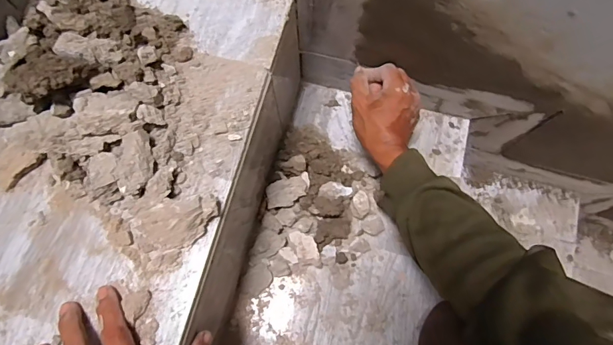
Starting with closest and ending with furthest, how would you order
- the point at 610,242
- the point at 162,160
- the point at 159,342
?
the point at 159,342 → the point at 162,160 → the point at 610,242

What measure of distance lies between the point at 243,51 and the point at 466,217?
0.28 meters

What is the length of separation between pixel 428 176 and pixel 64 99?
383 millimetres

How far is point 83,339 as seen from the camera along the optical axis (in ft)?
1.13

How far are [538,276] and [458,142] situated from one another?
294 mm

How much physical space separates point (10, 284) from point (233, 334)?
0.828 feet

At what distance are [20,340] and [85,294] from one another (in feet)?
0.21

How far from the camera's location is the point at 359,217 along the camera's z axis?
56.4 cm

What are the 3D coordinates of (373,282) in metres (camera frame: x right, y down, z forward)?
(0.087, 0.144, 0.549)

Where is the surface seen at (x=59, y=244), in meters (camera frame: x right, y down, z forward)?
(-0.225, 0.066, 0.384)

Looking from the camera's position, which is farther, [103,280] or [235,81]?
[235,81]

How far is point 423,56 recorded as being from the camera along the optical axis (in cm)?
50.1

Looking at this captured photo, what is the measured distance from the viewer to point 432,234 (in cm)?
42.2

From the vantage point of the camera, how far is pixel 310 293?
54.6 centimetres

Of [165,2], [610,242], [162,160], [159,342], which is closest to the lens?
[159,342]

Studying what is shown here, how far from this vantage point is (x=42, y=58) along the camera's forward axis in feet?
1.29

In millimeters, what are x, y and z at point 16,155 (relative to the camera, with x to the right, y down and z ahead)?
(-275, -16, 399)

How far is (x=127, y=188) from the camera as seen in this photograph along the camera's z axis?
370 millimetres

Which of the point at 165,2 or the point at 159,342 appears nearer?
the point at 159,342

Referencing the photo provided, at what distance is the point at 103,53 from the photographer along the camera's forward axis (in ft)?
1.33

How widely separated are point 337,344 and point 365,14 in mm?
394

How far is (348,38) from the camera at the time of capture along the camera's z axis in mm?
505

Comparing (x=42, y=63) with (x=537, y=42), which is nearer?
(x=42, y=63)
